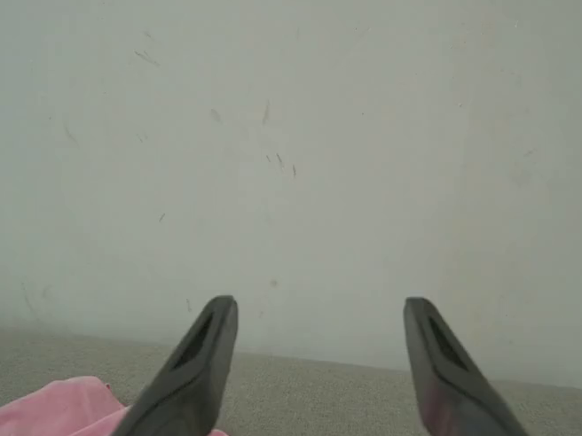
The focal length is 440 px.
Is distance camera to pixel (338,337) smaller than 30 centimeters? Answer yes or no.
no
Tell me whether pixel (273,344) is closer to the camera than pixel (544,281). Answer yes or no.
no
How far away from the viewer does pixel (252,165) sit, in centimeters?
55.0
